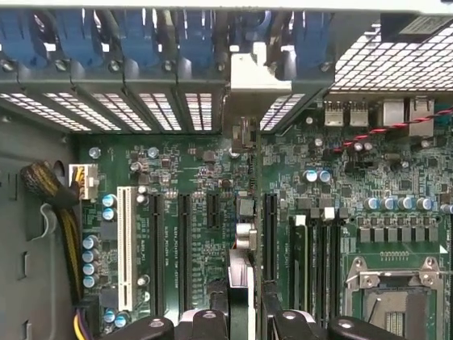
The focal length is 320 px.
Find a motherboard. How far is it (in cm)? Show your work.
Position in the image: (353, 220)
Endpoints: (82, 219), (451, 229)
Span in pixels = sqrt((451 - 82)**2 + (229 - 219)**2) = 369 px
Physical span ~ 27.6 cm
Distance = focal length * physical span / span in pixels = 320 * 27.6 / 369 = 23.9 cm
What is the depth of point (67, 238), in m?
0.212
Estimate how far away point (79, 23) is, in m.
0.103
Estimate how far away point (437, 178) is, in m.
0.239
